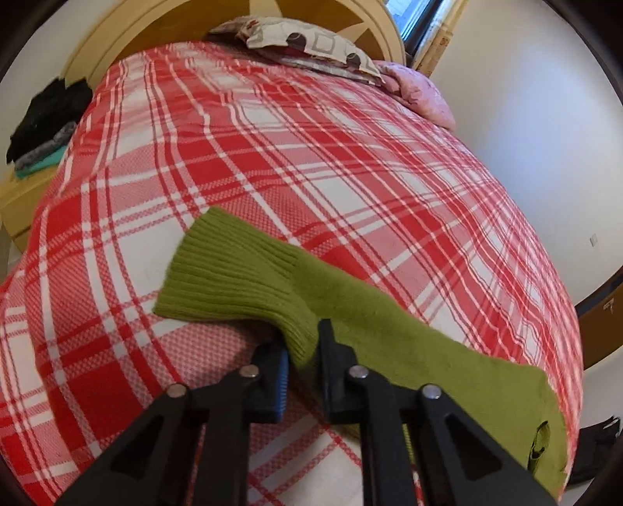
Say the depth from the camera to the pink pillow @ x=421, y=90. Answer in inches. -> The pink pillow @ x=421, y=90 has a depth from the camera of 29.5 in.
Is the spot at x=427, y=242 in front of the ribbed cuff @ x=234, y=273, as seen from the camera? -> No.
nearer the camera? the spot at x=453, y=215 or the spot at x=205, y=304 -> When the spot at x=453, y=215 and the spot at x=205, y=304 are compared by distance to the camera, the closer is the spot at x=205, y=304.
